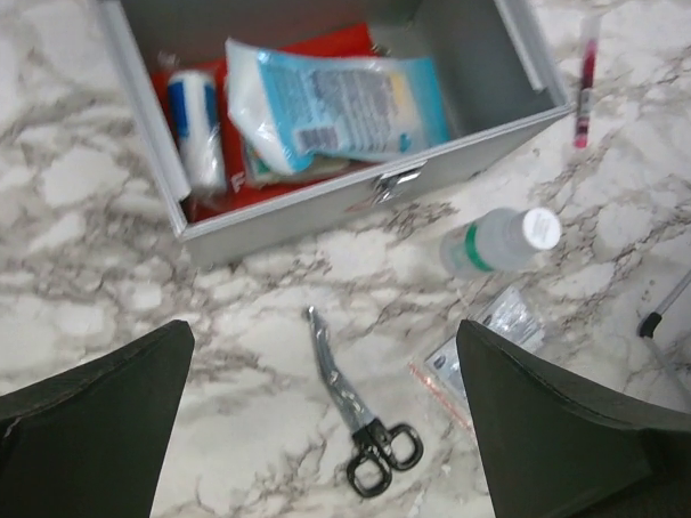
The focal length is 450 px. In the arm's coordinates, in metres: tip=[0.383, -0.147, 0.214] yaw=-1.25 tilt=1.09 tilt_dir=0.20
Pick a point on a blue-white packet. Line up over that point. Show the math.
Blue-white packet: pixel (367, 108)
Going straight down, the gripper lands at: (274, 350)
Error right in the image ≈ 0.056 m
Error up in the image ≈ 0.170 m
Image right, in the arm's axes = (cos(yaw), sin(yaw)) = (cos(-1.25), sin(-1.25)) = (0.315, -0.949)
Image up, in the arm's axes = (-sin(yaw), cos(yaw)) = (0.949, 0.315)
Move = error right * image right + error up * image up = 0.056 * (0.315, -0.949) + 0.170 * (0.949, 0.315) = (0.179, 0.000) m
New position = tip + move = (0.383, -0.147) + (0.179, 0.000) = (0.562, -0.147) m
Length of the move = sqrt(0.179^2 + 0.000^2) = 0.179 m
Lined up before moving (within 0.02 m)? 0.179 >= 0.02, so no
